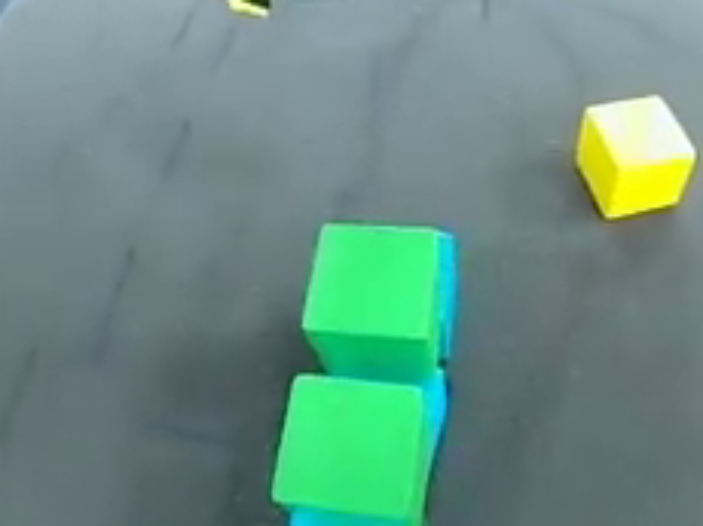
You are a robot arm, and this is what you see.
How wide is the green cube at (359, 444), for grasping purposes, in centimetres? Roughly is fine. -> 3 centimetres.
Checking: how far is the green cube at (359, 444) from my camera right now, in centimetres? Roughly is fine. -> 14 centimetres.
